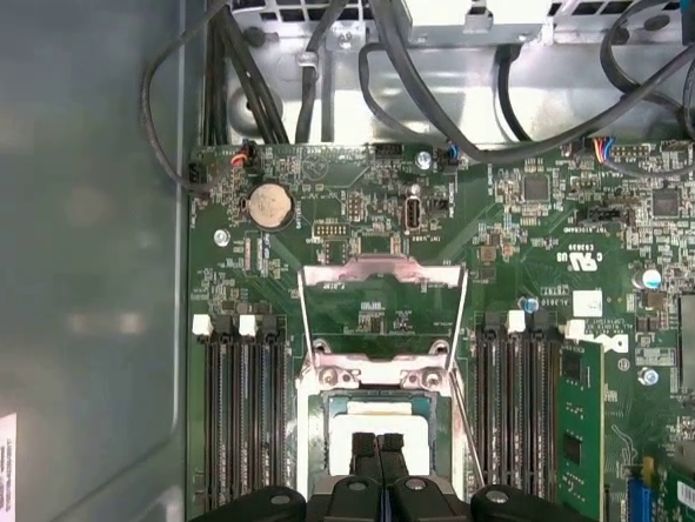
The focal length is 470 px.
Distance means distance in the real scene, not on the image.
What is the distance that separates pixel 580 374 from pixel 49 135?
202 millimetres

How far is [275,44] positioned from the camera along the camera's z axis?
0.795 feet

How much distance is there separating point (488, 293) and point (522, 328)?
0.025 meters

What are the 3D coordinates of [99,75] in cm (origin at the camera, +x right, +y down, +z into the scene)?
(-8.2, -6.2, 15.6)

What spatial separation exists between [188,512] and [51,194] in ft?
0.520

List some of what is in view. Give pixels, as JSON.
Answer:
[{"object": "cpu cover", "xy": [380, 272]}]

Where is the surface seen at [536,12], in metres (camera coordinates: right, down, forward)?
(0.055, -0.073, 0.137)

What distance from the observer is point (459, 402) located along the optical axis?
19.7 cm

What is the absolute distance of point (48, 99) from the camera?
0.130 meters

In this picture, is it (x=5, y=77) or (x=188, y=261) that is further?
(x=188, y=261)

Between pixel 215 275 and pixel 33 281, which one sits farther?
pixel 215 275

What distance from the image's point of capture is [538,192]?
0.214m

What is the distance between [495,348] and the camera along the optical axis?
0.683 feet

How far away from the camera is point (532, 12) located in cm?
13.7

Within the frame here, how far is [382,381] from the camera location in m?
0.206

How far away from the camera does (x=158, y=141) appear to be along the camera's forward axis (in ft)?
0.613

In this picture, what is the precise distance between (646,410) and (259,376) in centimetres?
17.5

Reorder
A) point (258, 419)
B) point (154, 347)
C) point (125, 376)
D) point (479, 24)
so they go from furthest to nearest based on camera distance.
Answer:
point (258, 419)
point (154, 347)
point (125, 376)
point (479, 24)
